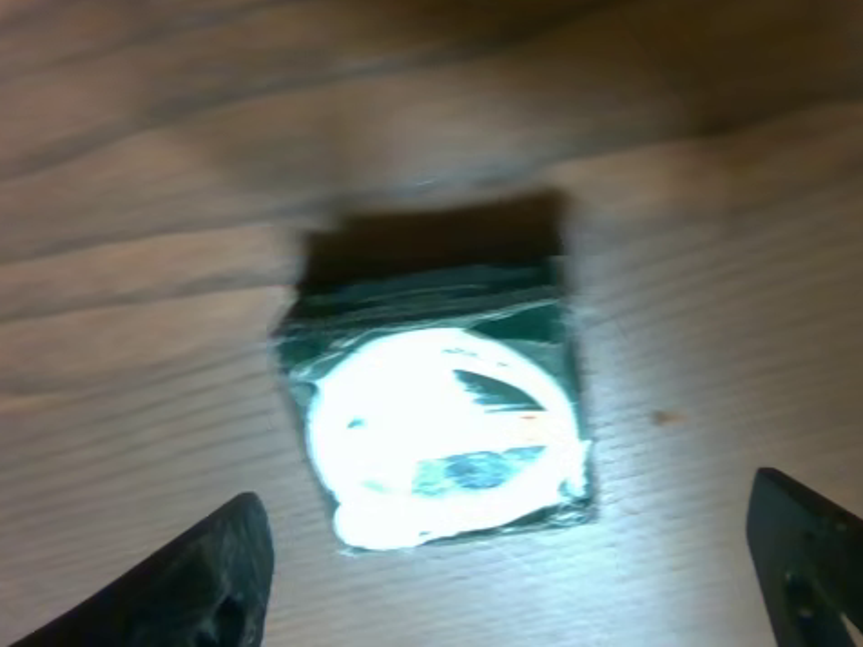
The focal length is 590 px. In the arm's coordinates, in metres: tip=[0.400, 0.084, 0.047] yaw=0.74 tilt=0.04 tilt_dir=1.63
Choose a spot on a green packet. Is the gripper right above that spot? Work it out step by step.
Green packet: at (428, 354)
Where the gripper would land: (489, 436)
Offset right in the image ≈ -0.012 m
Offset up in the image ≈ 0.018 m
Image right, in the arm's axes = (cos(yaw), sin(yaw)) = (cos(0.74), sin(0.74)) = (0.738, 0.674)
Image up, in the arm's axes = (-sin(yaw), cos(yaw)) = (-0.674, 0.738)
Move = offset right × image right + offset up × image up = -0.012 × (0.738, 0.674) + 0.018 × (-0.674, 0.738) = (-0.021, 0.005) m
New position = tip + move = (0.400, 0.084) + (-0.021, 0.005) = (0.379, 0.089) m
Length of the move = √((-0.021)² + 0.005²) = 0.022 m
Lined up (within 0.02 m)? 0.022 ≥ 0.02, so no
